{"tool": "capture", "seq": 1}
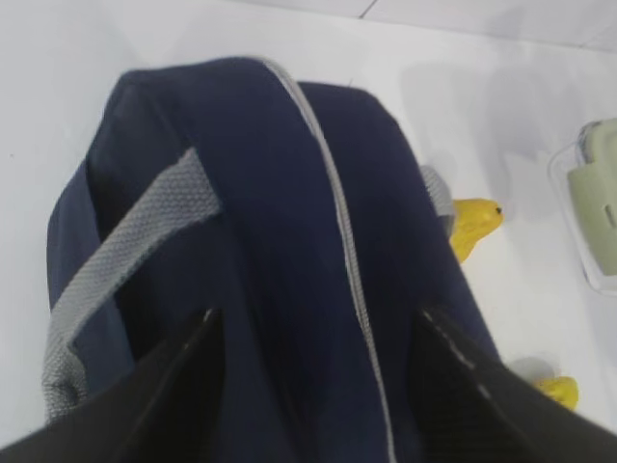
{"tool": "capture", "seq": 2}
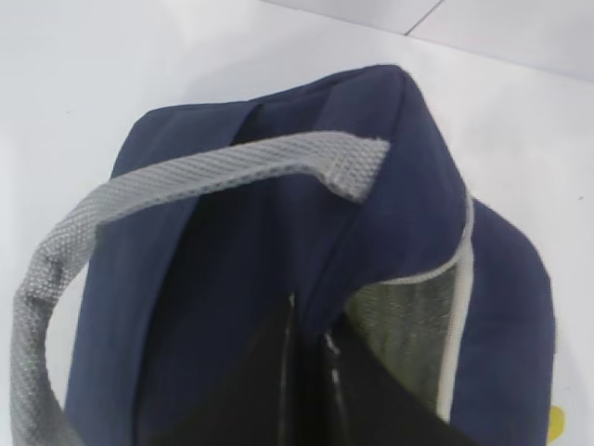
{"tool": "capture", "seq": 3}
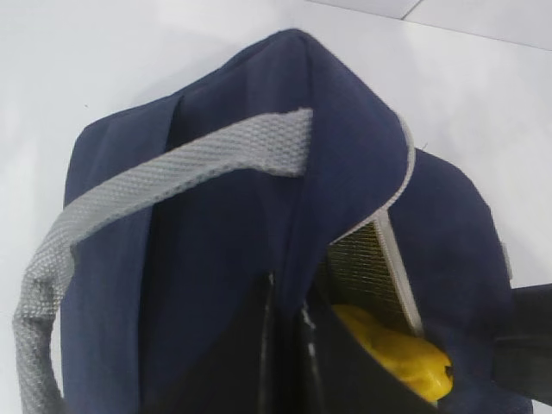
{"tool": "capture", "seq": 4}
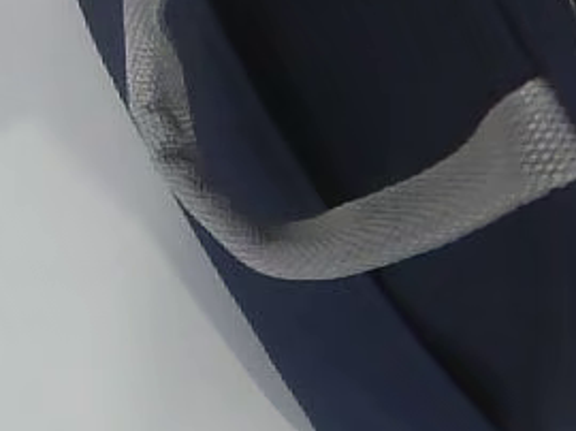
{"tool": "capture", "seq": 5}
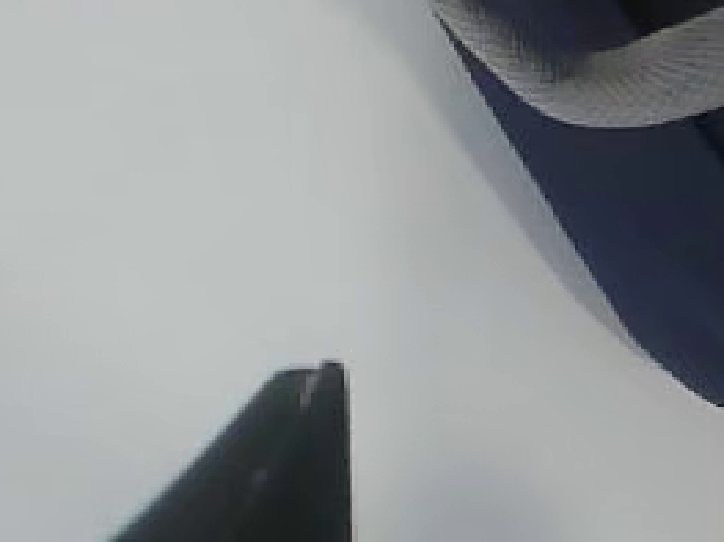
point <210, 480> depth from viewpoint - 10 cm
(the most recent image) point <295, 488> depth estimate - 10 cm
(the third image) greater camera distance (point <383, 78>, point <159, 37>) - Point <383, 78>
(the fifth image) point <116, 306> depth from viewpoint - 39 cm
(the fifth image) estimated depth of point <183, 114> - 39 cm
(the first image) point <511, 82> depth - 57 cm
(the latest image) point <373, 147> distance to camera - 39 cm
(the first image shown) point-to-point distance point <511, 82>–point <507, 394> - 57 cm
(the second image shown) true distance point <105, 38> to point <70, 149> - 9 cm
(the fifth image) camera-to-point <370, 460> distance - 39 cm
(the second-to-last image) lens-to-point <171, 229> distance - 40 cm
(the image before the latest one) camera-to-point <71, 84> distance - 40 cm
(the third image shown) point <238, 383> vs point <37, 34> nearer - Point <238, 383>
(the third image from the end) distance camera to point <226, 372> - 7 cm
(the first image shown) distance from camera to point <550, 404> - 8 cm
